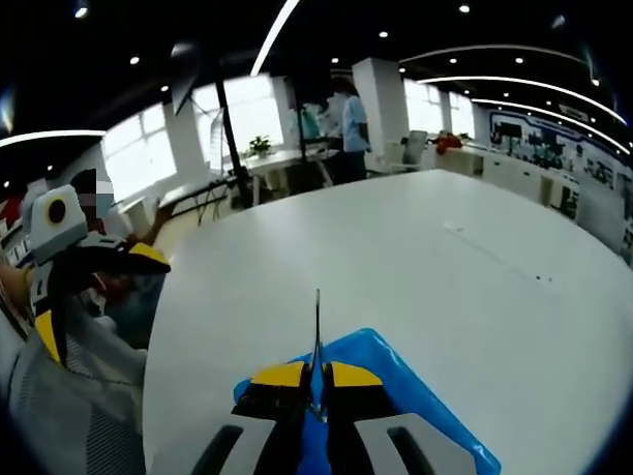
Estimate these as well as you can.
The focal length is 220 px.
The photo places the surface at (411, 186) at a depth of 0.683 meters.
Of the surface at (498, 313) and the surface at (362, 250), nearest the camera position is the surface at (498, 313).
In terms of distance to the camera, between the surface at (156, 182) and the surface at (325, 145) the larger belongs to the surface at (156, 182).
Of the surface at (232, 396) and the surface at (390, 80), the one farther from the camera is the surface at (390, 80).
